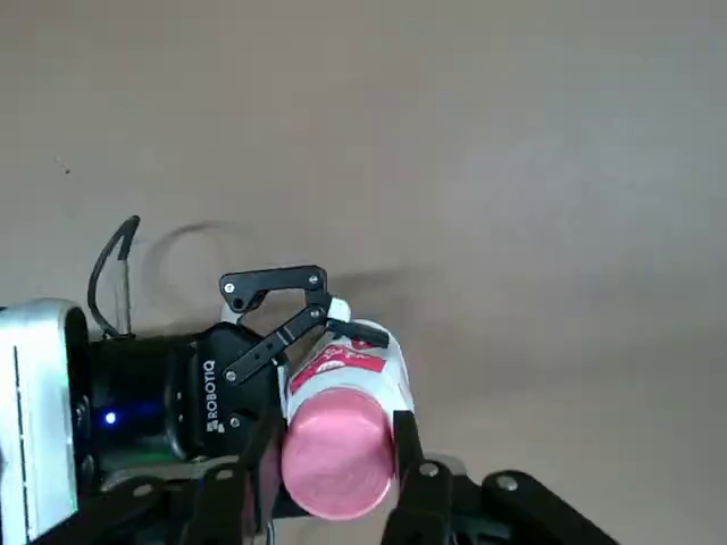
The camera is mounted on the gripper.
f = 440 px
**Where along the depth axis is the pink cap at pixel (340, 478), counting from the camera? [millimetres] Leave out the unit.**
137

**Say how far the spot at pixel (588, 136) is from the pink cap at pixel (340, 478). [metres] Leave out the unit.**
0.330

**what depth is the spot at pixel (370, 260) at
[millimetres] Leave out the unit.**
351

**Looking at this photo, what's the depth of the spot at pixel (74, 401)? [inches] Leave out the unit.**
7.3

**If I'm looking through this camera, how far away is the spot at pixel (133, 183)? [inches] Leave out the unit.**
14.1

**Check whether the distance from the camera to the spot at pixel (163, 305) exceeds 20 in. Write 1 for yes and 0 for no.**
0

